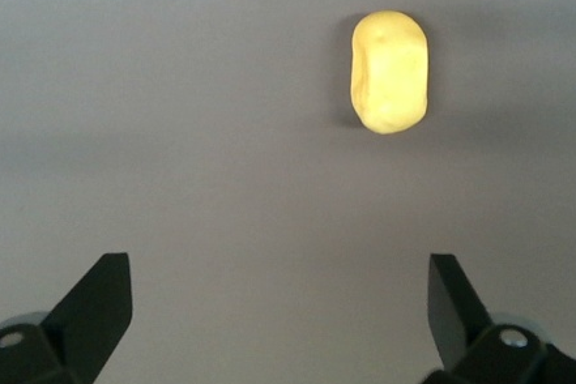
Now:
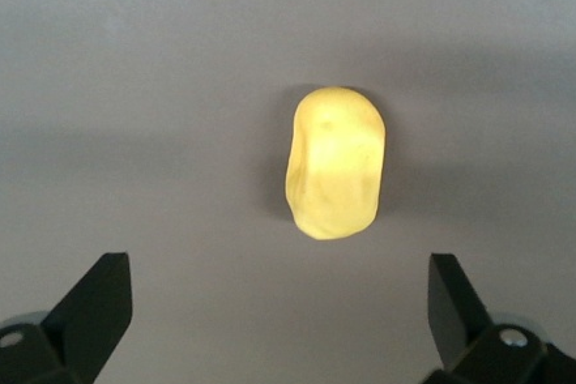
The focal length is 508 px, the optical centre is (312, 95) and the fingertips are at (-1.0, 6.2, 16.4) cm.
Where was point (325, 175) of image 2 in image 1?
[384, 79]
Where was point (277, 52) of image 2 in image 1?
out of view
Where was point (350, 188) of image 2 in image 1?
[404, 87]
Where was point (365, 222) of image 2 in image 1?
[419, 114]
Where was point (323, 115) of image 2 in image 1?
[376, 32]
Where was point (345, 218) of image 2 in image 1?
[403, 111]
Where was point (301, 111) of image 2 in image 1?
[357, 33]
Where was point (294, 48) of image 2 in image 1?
out of view
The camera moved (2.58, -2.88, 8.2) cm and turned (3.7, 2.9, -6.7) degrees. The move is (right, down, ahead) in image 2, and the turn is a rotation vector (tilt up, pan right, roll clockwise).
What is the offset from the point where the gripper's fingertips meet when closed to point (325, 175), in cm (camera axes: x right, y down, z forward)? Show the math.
In image 1: (384, 79)
Lens distortion: small
Corrected for the turn = (384, 79) rotated by (-3.7, -2.9, 6.7) degrees = (357, 119)
Parallax in y = 119 − 175 = -56 px
Pixels from centre = 119 − 95 = 24 px
Depth = (focal length × move down − pixels from centre × move ahead) ÷ parallax = (508 × (-2.88) − 24 × 8.2) ÷ (-56) = (-1463.04 − 196.8) ÷ (-56) = -1659.84 ÷ (-56) = 29.6 cm
Right of the camera = (x − centre x) × depth ÷ focal length = (325 − 312) × 29.6 ÷ 508 = 0.8 cm
Down from the camera = (y − centre y) × depth ÷ focal length = (175 − 95) × 29.6 ÷ 508 = 4.7 cm
Offset = (right, down, depth) − fingertips = (0.8, 4.7, 29.6) − (-1.0, 6.2, 16.4) = (1.8, -1.5, 13.2) cm
Would closing now pinch that exact spot? no
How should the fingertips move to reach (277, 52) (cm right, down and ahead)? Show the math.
In image 1: out of view, so can't triangulate
Depth ≈ 32.6 cm
Right of the camera = (x − centre x) × depth ÷ focal length = (277 − 312) × 32.6 ÷ 508 = -2.2 cm
Down from the camera = (y − centre y) × depth ÷ focal length = (52 − 95) × 32.6 ÷ 508 = -2.8 cm
Offset = (right, down, depth) − fingertips = (-2.2, -2.8, 32.6) − (-1.0, 6.2, 16.4) = (-1.2, -9.0, 16.2) cm
Would closing now pinch that exact spot? no
